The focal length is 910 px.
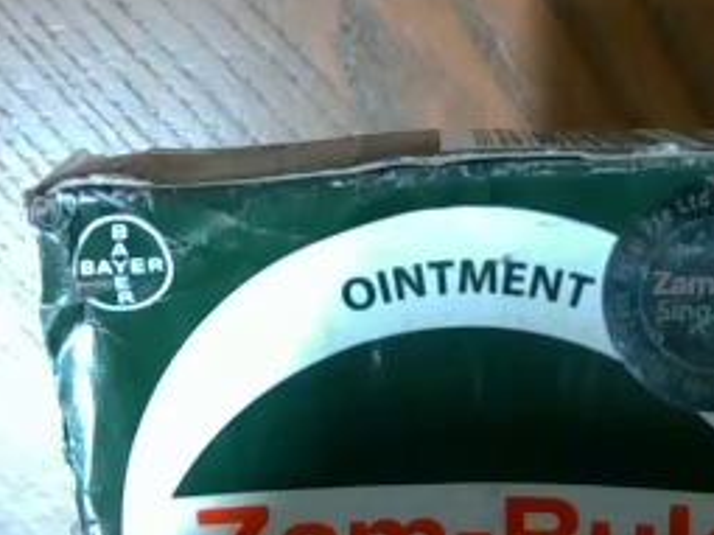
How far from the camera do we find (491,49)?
0.152 metres

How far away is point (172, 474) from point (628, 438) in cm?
3.4

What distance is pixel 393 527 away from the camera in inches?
2.61

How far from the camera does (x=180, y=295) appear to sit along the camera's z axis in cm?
6.7

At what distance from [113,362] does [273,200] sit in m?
0.017

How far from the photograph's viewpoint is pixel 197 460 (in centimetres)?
6.8

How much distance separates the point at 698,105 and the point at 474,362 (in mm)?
103

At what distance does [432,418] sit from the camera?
0.065 meters

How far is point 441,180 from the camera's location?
6.4cm

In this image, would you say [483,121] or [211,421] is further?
[483,121]

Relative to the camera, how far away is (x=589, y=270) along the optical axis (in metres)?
0.063

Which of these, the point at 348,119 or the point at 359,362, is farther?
the point at 348,119

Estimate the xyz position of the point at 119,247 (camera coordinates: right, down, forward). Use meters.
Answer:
(-0.017, -0.001, 0.067)

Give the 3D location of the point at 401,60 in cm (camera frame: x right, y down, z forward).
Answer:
(0.8, -3.4, 15.4)

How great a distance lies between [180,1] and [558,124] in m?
0.066

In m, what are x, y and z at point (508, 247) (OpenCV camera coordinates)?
(0.011, -0.001, 0.063)

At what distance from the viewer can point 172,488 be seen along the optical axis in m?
0.068

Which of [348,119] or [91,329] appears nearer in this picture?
[91,329]

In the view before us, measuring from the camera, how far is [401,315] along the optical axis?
0.212 feet

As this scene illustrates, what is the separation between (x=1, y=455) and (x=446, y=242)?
0.497 feet

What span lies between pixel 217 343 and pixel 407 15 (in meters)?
0.099
